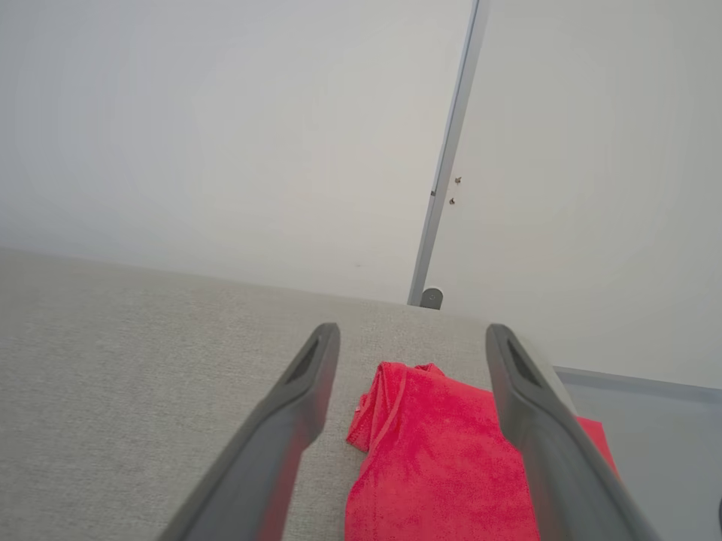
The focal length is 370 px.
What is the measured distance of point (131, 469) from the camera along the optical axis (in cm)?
26.0

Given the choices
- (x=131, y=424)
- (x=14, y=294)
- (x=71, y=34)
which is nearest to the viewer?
(x=131, y=424)

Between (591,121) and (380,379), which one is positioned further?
(591,121)

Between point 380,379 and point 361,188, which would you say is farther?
point 361,188

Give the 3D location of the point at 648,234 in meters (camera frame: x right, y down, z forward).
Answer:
(0.539, -0.069, 0.633)

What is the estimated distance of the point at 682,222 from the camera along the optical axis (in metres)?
0.614

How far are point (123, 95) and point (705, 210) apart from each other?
3.199 feet

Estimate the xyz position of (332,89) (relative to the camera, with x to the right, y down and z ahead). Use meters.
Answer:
(-0.042, -0.265, 0.550)

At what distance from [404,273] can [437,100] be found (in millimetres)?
310

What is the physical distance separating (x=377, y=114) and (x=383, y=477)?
49.7cm

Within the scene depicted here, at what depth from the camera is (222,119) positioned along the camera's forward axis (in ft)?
1.882

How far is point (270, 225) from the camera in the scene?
2.167 ft

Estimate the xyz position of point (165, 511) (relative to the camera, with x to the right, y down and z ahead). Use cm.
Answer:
(-12.1, 15.0, 24.2)

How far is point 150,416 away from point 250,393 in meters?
0.071

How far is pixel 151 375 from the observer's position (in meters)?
0.326

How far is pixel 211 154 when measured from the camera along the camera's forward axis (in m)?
0.602

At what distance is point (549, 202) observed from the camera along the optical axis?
628 millimetres

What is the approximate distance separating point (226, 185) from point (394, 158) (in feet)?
0.902

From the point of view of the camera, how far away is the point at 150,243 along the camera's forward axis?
0.672 metres

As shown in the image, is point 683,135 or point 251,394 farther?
point 683,135

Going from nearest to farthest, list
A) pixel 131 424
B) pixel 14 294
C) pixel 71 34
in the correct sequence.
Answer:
1. pixel 131 424
2. pixel 14 294
3. pixel 71 34

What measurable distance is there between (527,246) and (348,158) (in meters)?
0.363

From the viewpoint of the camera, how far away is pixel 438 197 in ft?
2.133
